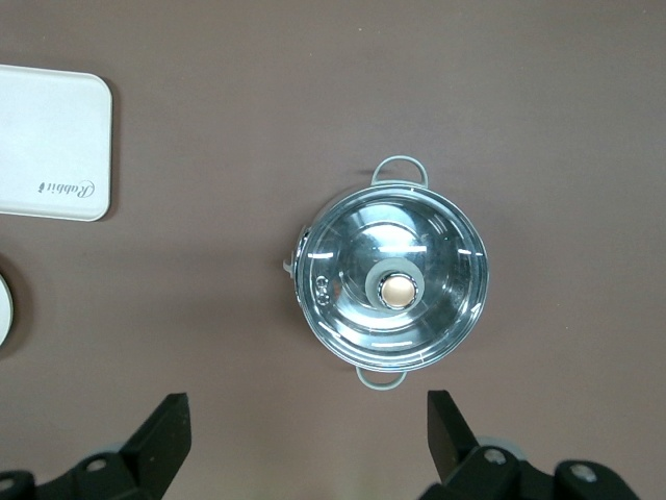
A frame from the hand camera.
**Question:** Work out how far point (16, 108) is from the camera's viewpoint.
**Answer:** 594 mm

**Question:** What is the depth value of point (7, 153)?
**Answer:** 603 mm

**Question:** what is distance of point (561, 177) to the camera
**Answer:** 603 mm

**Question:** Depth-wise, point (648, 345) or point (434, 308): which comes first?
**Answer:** point (434, 308)

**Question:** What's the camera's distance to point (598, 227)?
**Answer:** 612 mm

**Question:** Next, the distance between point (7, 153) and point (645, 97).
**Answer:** 954 mm

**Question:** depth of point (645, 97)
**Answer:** 585 mm

